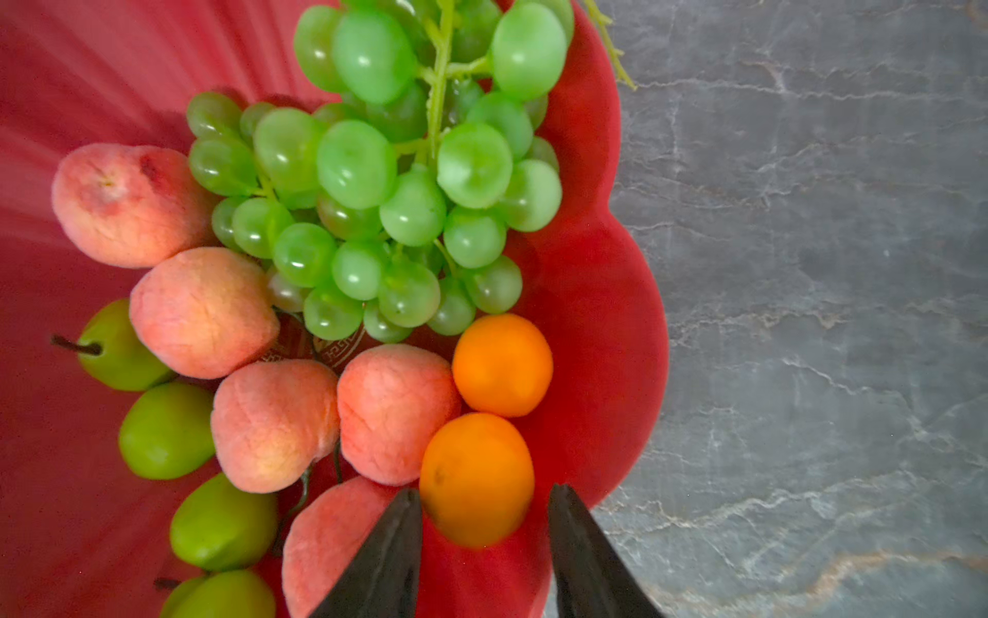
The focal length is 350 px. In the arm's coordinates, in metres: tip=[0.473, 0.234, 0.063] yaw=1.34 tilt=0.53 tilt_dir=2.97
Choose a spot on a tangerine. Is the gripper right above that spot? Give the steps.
Tangerine: at (477, 459)
Spot straight below the gripper: (486, 505)
Error right in the picture ~ -0.002 m
Error up in the picture ~ 0.014 m
Picture right, in the arm's axes = (cos(yaw), sin(yaw)) = (cos(1.34), sin(1.34)) = (0.229, 0.973)
Picture up, in the arm's axes = (-sin(yaw), cos(yaw)) = (-0.973, 0.229)
Move = error right * picture right + error up * picture up = -0.002 * (0.229, 0.973) + 0.014 * (-0.973, 0.229) = (-0.014, 0.001) m
Goal = tip + move = (0.473, 0.234) + (-0.014, 0.001) = (0.459, 0.235) m
Distance to move = sqrt((-0.014)**2 + 0.001**2) = 0.014 m
Lined up (within 0.02 m)? 0.014 < 0.02, so yes
